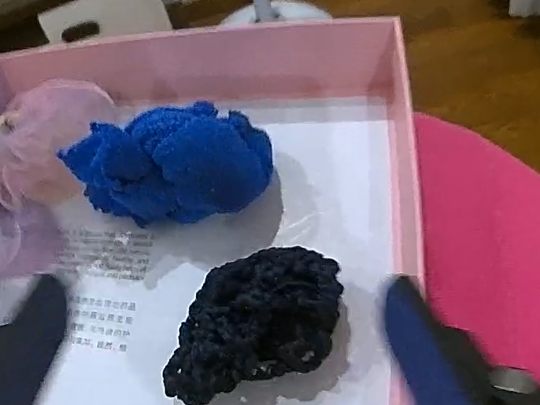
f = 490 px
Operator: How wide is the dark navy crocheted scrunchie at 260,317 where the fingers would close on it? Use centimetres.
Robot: 6.1 cm
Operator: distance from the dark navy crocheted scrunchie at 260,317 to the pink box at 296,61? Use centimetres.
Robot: 13.1 cm
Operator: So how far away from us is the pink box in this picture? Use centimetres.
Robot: 23.8 cm
